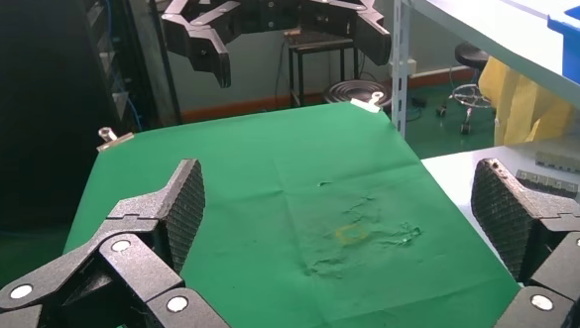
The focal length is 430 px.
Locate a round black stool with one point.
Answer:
[465,57]

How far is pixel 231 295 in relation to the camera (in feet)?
1.840

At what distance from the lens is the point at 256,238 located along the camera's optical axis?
25.25 inches

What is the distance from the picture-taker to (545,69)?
0.406 meters

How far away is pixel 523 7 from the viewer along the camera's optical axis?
0.555 m

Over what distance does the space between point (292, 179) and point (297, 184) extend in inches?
0.64

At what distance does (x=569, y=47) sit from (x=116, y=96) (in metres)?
1.938

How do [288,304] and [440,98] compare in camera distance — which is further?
[440,98]

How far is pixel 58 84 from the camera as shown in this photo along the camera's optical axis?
5.487 ft

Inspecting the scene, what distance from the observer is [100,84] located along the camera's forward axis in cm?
170.4

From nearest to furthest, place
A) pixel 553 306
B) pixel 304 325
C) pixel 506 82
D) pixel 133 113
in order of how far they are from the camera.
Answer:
1. pixel 553 306
2. pixel 304 325
3. pixel 506 82
4. pixel 133 113

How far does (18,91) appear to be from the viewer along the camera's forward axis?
1658mm

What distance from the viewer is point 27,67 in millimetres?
1619

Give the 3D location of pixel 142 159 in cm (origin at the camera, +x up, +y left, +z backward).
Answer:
(1.0, 28.2, -84.7)

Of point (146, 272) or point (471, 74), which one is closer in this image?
point (146, 272)

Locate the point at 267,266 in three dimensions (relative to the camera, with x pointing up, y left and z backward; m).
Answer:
(-0.138, 0.030, -0.594)

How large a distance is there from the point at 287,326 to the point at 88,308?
0.447m

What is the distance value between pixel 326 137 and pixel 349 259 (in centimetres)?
31.8
